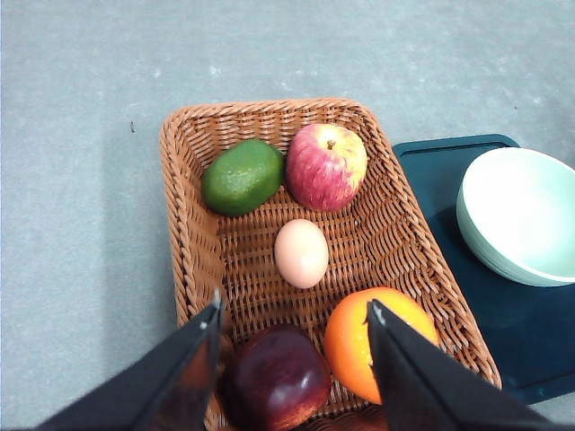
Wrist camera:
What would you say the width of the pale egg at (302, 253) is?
It measures about 4.2 cm.
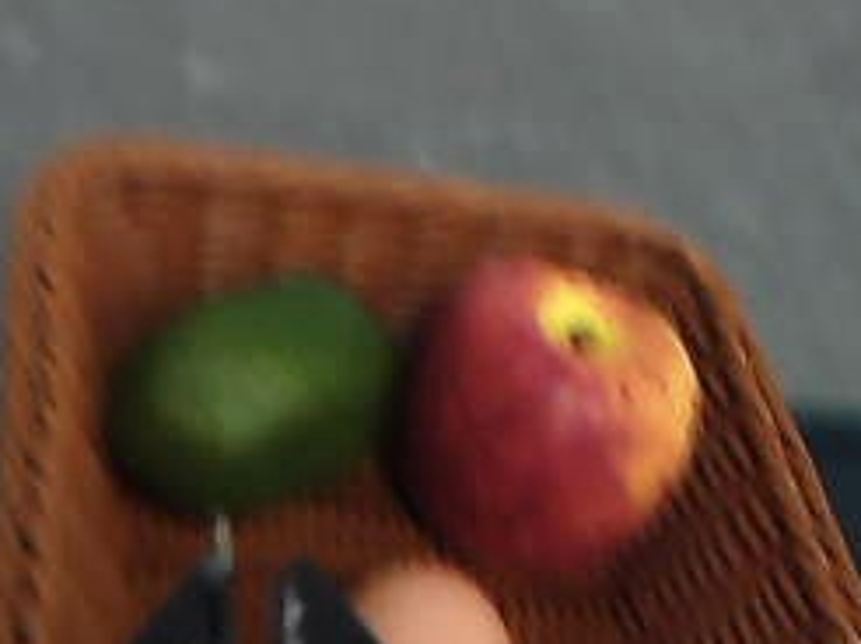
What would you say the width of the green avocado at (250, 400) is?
It measures about 5.1 cm.
